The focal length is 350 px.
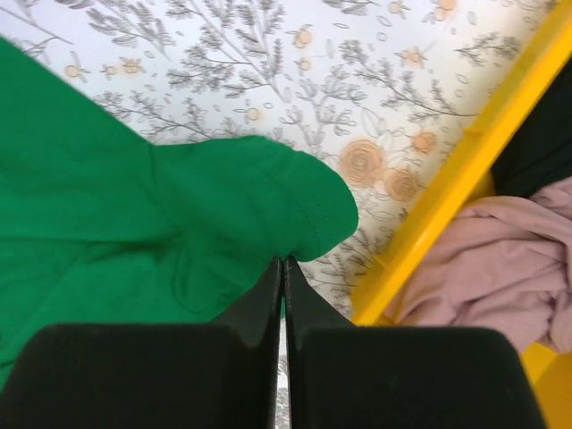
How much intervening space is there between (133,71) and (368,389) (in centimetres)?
28.7

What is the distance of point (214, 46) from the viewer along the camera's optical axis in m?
0.261

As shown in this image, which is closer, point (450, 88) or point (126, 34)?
point (126, 34)

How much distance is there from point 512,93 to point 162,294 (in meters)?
0.299

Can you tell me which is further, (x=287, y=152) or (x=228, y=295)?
(x=228, y=295)

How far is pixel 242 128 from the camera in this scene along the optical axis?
27.5 centimetres

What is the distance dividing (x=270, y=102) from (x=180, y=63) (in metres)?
0.072

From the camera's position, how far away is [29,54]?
0.819ft

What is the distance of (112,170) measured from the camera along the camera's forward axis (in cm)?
26.8

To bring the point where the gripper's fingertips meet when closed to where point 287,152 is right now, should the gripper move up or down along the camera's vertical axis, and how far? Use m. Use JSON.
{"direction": "up", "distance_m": 0.068}

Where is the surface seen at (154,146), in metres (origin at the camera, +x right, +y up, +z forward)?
(-0.102, 0.056, 0.270)

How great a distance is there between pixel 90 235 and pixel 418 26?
305mm

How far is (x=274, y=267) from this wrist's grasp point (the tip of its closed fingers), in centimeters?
2.2

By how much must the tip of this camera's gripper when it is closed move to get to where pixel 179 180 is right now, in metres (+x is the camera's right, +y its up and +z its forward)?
(-0.078, 0.047, 0.110)

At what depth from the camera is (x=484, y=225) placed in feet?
0.875

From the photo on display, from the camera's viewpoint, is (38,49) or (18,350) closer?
(38,49)

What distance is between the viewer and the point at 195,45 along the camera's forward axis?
0.259 meters

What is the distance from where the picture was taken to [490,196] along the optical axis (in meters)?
0.295

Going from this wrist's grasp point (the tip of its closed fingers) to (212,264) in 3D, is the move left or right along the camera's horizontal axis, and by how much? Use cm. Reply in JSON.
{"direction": "left", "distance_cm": 5.7}

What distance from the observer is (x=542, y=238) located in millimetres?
259

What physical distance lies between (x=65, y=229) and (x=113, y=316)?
0.265 ft

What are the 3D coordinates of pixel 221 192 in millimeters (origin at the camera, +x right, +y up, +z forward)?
(-46, 18, 251)

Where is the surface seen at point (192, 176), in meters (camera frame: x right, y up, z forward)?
(-0.069, 0.031, 0.258)

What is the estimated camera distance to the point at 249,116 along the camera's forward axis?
0.898 feet

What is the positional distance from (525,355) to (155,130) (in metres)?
0.395
